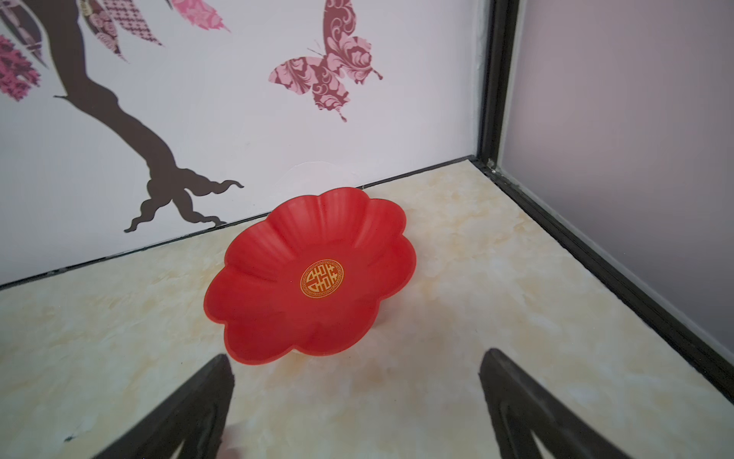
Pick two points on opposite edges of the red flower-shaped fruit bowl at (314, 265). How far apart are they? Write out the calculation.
True size: about 22.5 cm
Edges: (224, 328), (405, 223)
Apparent size = sqrt((405 - 224)^2 + (328 - 223)^2) = 209 px
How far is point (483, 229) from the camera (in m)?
0.35
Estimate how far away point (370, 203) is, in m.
0.37
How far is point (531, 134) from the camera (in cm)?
40.9
